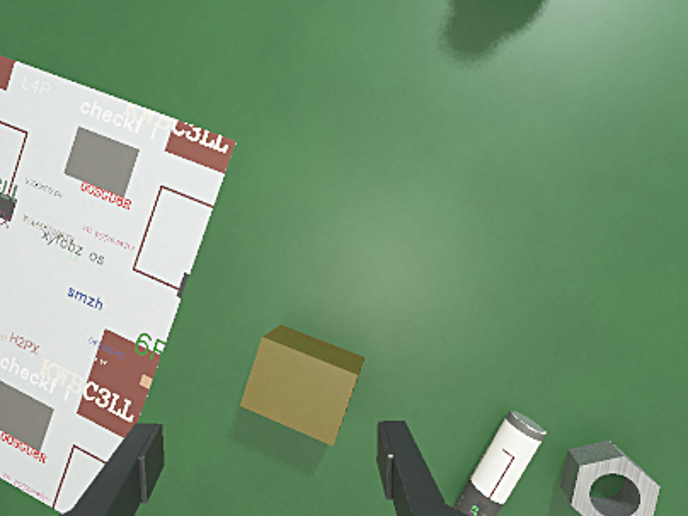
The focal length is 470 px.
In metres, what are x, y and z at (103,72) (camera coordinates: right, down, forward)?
(-0.169, -0.130, 0.317)

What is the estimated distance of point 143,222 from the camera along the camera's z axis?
1.041 feet

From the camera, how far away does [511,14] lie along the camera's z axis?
278 millimetres

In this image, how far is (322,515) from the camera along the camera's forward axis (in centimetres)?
30.9

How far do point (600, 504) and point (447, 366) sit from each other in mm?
108

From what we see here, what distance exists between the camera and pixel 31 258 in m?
0.332

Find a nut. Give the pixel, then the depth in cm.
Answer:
[617, 506], 27.3 cm

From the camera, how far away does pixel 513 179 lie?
0.925 feet

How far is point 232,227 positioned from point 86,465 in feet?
0.674

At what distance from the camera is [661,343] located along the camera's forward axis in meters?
0.275

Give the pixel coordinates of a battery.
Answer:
[499, 467]

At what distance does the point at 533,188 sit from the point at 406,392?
144 mm

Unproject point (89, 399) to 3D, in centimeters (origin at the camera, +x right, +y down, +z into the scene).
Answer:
(-18.3, 10.1, 33.0)

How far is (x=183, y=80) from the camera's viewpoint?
1.013ft

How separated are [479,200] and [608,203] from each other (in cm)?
6.9

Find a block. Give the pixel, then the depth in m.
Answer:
[302,382], 0.266 m

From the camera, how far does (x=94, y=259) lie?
0.324 metres
